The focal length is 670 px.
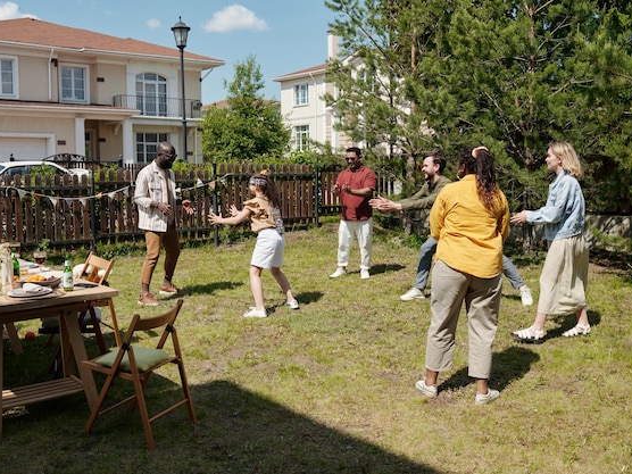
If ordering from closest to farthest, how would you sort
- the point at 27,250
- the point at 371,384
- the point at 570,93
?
the point at 371,384, the point at 570,93, the point at 27,250

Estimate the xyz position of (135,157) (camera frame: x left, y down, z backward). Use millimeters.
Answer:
(8958, -3956, -33330)

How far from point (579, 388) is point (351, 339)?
2.28 metres

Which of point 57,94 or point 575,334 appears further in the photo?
point 57,94

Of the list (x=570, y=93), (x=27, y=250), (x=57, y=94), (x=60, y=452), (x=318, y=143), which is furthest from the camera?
(x=57, y=94)

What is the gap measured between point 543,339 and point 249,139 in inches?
931

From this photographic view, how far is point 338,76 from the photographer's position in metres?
14.0

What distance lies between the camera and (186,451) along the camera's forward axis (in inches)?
169

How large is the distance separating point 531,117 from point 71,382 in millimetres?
7959

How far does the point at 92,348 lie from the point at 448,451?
3.79 m

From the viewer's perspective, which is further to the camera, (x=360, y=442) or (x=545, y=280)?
(x=545, y=280)

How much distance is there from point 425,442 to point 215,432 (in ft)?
4.67

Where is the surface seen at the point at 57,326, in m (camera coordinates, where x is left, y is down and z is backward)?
(2.37, 0.82, -6.13)

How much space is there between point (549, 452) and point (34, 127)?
93.6 ft

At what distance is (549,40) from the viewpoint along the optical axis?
33.4ft

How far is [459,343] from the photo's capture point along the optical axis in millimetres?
6531

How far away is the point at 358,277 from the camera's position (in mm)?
10113

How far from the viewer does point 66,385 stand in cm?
494

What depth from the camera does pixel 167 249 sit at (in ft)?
28.4

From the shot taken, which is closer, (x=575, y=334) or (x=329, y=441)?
(x=329, y=441)

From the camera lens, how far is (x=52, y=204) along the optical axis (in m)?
12.0

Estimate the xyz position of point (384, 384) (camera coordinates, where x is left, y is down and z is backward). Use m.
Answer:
(-0.56, 1.21, -5.50)

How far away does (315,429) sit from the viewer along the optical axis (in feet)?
15.3
